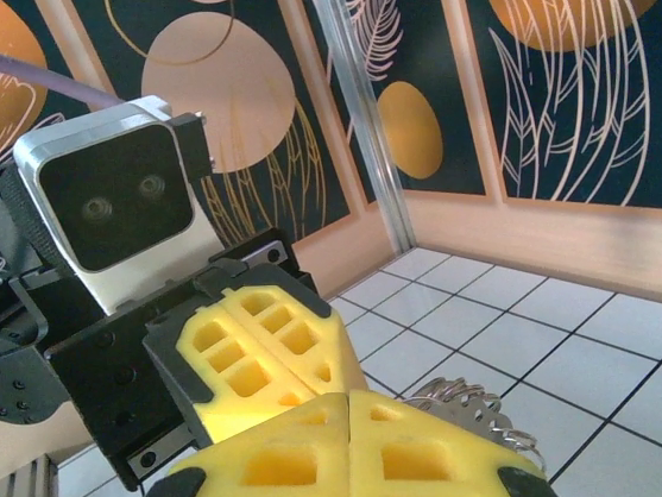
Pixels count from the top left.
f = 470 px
Of the point at (659, 341) and the point at (428, 75), the lower depth value goes to the point at (659, 341).
Of the point at (552, 411) and the point at (334, 121), the lower depth value goes to the point at (552, 411).
Of the point at (132, 394) and the point at (374, 328), the lower depth value goes to the point at (132, 394).
The distance between the lens and the point at (202, 200) is 78.4 cm.
Going straight from the point at (374, 328) to the point at (334, 121) covers 39.8 cm.
